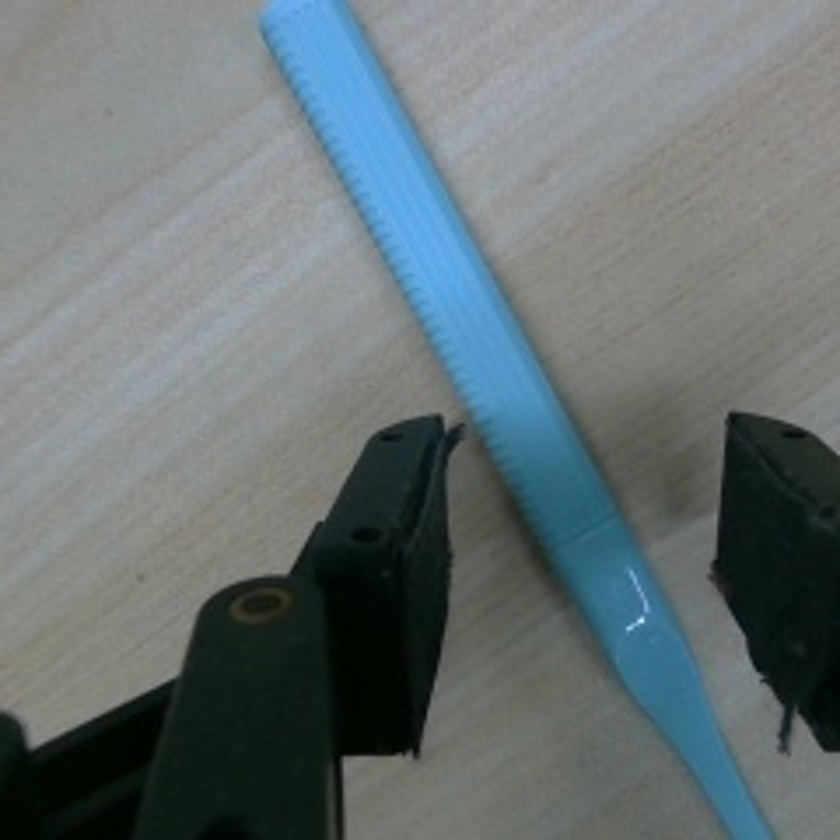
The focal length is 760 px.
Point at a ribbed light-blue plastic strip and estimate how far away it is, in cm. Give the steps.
Position in the image: (603, 551)
Endpoints: (484, 438), (555, 400)
Span in pixels = √((555 - 484)² + (438 - 400)²) = 81 px
Physical span ≈ 1.2 cm
Depth = focal length × physical span / span in pixels = 760 × 1.2 / 81 = 11.3 cm
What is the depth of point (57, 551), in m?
0.12
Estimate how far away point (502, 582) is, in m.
0.12
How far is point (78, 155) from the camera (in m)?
0.11
